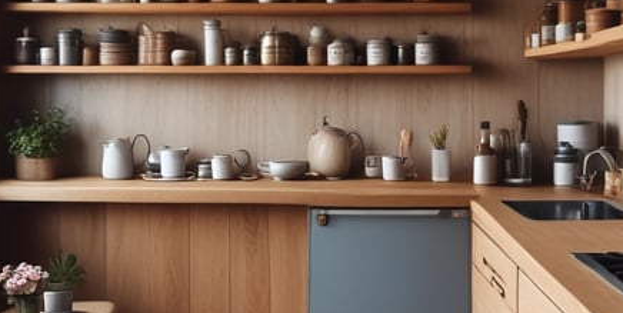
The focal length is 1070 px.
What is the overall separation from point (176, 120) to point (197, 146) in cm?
15

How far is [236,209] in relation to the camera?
14.3ft

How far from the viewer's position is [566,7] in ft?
13.6

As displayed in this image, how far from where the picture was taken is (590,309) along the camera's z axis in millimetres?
2130

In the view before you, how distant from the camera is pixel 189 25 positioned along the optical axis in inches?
186

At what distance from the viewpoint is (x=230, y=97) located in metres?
4.72

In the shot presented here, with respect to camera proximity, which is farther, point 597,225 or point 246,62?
point 246,62

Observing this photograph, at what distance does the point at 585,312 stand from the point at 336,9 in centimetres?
256

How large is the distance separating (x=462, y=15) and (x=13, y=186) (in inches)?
79.8

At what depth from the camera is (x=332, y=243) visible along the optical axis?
417cm

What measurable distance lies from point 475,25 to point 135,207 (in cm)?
166

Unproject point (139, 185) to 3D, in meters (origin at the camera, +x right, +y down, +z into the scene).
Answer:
(-0.70, 0.12, 4.35)

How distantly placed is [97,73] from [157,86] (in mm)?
267

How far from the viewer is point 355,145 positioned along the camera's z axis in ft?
15.2

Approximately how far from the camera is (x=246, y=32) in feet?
15.4

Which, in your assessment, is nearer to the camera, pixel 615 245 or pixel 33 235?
pixel 615 245

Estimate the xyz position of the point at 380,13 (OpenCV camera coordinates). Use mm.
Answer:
(298, -614, 4586)

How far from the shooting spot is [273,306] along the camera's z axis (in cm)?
437

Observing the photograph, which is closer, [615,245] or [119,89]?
[615,245]

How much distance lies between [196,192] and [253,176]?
0.43 meters

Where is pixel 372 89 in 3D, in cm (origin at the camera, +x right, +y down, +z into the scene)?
(27, -30, 469)
